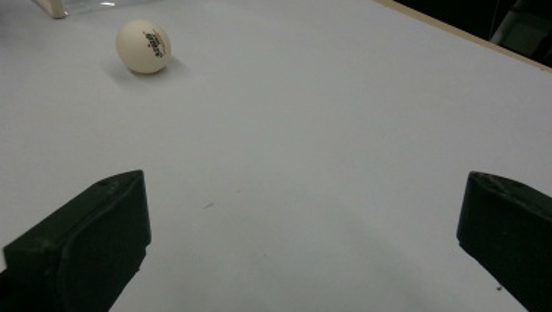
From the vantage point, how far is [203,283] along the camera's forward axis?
14.6 centimetres

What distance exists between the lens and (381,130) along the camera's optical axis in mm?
243

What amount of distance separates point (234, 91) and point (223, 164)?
7.8cm

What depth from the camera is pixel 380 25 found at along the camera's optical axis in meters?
0.39

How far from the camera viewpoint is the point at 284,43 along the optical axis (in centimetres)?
32.3

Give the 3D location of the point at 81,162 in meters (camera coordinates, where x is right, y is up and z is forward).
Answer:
(-0.114, -0.004, 0.186)

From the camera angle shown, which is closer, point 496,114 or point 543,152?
point 543,152

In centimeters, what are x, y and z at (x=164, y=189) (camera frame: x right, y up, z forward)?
(-6.3, -1.9, 18.0)

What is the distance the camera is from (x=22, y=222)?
0.15 metres

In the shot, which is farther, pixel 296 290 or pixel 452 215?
pixel 452 215

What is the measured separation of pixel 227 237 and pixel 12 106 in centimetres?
17.5

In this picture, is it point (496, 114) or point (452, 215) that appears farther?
point (496, 114)

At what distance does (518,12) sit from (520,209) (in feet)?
5.35

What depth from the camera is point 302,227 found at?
0.571 feet

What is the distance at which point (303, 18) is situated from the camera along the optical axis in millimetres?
373

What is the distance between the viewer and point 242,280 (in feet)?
0.49

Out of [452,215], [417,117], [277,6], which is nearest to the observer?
[452,215]

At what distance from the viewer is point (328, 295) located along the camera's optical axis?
0.15m

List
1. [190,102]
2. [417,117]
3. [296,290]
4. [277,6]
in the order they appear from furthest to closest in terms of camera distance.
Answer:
1. [277,6]
2. [417,117]
3. [190,102]
4. [296,290]

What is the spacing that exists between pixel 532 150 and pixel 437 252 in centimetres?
14.4

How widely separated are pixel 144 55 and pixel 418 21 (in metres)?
0.34

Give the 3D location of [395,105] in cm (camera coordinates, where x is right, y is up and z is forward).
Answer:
(10.0, 4.3, 26.9)

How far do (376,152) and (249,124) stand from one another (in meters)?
0.09
